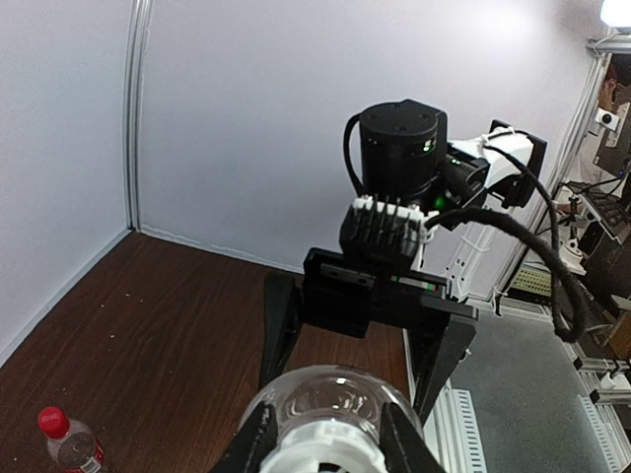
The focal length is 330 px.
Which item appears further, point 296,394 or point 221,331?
point 221,331

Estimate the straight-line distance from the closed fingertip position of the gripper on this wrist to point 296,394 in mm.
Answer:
16

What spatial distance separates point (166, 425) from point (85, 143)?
1.860ft

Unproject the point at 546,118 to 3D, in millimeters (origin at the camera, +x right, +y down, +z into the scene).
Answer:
(499, -287, 593)

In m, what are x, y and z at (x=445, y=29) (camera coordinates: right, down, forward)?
(0.243, -0.436, 0.538)

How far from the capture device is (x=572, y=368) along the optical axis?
2.147 ft

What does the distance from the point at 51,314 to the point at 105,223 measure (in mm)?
285

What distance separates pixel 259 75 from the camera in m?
0.625

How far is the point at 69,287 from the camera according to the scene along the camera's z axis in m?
0.550

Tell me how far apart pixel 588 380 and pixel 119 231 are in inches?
50.47

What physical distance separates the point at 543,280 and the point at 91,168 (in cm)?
129.4

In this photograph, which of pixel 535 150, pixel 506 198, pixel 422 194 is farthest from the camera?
pixel 506 198

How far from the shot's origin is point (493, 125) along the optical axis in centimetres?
43.9

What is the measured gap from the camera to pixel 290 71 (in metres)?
0.616

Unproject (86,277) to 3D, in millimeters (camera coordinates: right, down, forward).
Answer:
(-514, 67, 589)

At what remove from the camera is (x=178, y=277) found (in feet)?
2.199

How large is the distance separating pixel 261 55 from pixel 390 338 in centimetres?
64.6

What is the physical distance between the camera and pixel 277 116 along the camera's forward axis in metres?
0.666

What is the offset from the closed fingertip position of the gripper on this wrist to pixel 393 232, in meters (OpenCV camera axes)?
(0.030, -0.059, 0.054)

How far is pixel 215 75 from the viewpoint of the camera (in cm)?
63.0

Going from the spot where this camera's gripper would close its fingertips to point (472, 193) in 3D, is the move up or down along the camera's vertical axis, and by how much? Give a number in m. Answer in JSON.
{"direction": "up", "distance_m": 0.101}

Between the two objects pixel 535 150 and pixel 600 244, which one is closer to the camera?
pixel 535 150

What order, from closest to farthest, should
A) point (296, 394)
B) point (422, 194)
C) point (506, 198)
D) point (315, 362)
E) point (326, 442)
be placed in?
point (326, 442) < point (296, 394) < point (422, 194) < point (506, 198) < point (315, 362)

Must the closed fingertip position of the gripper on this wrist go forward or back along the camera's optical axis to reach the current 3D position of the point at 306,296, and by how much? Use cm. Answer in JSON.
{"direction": "forward", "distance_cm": 14.6}

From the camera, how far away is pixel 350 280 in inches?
8.65

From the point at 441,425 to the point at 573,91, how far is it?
2.475 feet

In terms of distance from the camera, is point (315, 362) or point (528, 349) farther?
point (528, 349)
